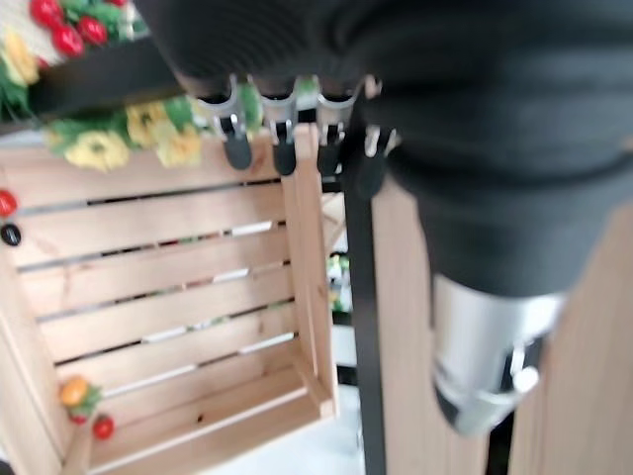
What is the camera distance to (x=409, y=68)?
5.2 cm

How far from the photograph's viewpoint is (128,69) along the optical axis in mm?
152

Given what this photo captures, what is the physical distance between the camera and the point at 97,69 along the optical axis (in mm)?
156

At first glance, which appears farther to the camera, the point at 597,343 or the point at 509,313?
the point at 597,343

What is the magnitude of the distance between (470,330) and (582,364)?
141 mm

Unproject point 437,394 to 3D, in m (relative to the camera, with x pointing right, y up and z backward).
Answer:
(0.038, -0.046, -0.103)

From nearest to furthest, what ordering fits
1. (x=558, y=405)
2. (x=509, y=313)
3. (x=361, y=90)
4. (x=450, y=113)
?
(x=450, y=113)
(x=509, y=313)
(x=361, y=90)
(x=558, y=405)

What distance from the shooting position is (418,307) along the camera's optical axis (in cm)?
19.4

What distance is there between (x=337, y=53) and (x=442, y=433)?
0.775ft

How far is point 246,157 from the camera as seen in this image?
0.157 m

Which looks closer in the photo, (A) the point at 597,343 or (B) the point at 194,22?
(B) the point at 194,22

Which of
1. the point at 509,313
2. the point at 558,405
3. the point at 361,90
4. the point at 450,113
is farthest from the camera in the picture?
the point at 558,405

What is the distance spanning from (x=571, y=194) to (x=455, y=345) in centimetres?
4.7

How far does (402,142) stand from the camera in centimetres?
6.9

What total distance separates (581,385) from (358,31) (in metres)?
0.210

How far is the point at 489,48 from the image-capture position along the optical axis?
0.142ft

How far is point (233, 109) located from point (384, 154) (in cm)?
6.6

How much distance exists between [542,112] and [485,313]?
45mm

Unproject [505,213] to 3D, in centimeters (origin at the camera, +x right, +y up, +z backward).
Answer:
(3.2, 0.7, -5.5)

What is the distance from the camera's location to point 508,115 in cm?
4.6

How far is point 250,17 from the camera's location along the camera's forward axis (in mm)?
61

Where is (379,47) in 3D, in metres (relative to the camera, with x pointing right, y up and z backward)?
(0.010, 0.036, -0.053)
